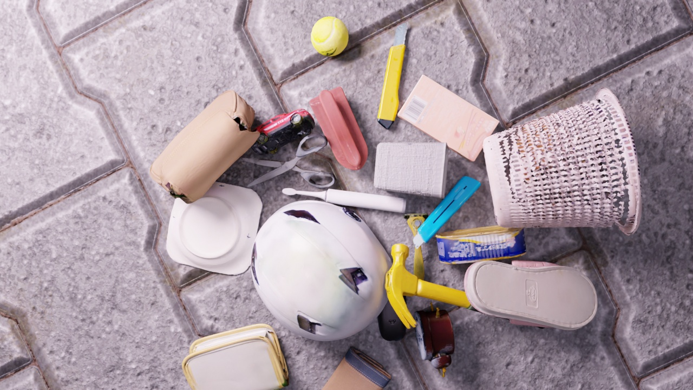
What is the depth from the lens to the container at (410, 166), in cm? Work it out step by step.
Opposite edges: (374, 169), (446, 169)
Actual size across the line of sight ≈ 12.1 cm
Size in pixels = 446 - 374 = 72 px
Focal length ≈ 500 px
Distance from the camera = focal length × actual size / size in pixels = 500 × 12.1 / 72 = 84.0 cm
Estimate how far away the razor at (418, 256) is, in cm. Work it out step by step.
Opposite edges: (420, 213), (416, 277)
Actual size across the line of sight ≈ 11.2 cm
Size in pixels = √((420 - 416)² + (277 - 213)²) = 64 px
Distance from the camera = focal length × actual size / size in pixels = 500 × 11.2 / 64 = 87.5 cm
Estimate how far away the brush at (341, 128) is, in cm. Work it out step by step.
Opposite edges: (323, 90), (359, 169)
Actual size across the line of sight ≈ 15.0 cm
Size in pixels = √((359 - 323)² + (169 - 90)²) = 87 px
Distance from the camera = focal length × actual size / size in pixels = 500 × 15.0 / 87 = 86.2 cm
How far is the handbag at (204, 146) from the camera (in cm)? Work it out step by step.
Opposite edges: (249, 105), (165, 189)
Actual size across the line of sight ≈ 20.1 cm
Size in pixels = √((249 - 165)² + (189 - 105)²) = 119 px
Distance from the camera = focal length × actual size / size in pixels = 500 × 20.1 / 119 = 84.5 cm
